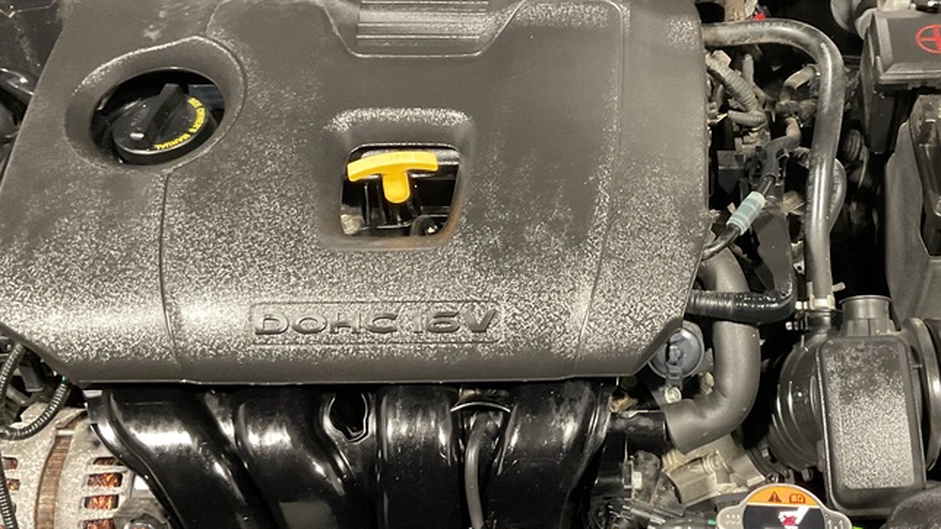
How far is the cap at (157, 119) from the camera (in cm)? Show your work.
Opposite edges: (118, 156), (215, 105)
True size: about 7.5 cm
Size in the image = sqrt((215 - 118)^2 + (156 - 105)^2) = 110 px
Focal length: about 1170 px
Distance from the camera = focal length * true size / size in the image = 1170 * 7.5 / 110 = 79.8 cm
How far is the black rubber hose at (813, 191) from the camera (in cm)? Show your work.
Opposite edges: (715, 23), (829, 314)
True size: about 21.3 cm
Size in the image = sqrt((829 - 715)^2 + (314 - 23)^2) = 313 px
Distance from the camera = focal length * true size / size in the image = 1170 * 21.3 / 313 = 79.6 cm
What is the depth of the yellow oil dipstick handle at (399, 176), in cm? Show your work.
Opposite edges: (346, 169), (439, 167)
True size: about 6.1 cm
Size in the image = sqrt((439 - 346)^2 + (169 - 167)^2) = 93 px
Distance from the camera = focal length * true size / size in the image = 1170 * 6.1 / 93 = 76.7 cm
